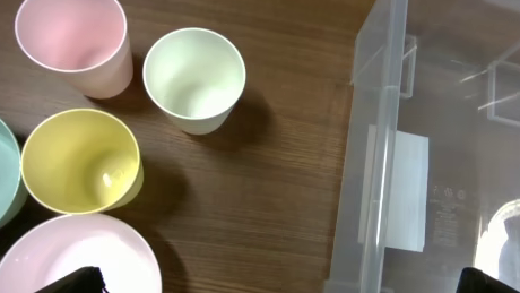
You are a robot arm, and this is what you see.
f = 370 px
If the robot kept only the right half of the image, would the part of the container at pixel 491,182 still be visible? Yes.
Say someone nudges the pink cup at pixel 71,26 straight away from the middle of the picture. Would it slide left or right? Left.
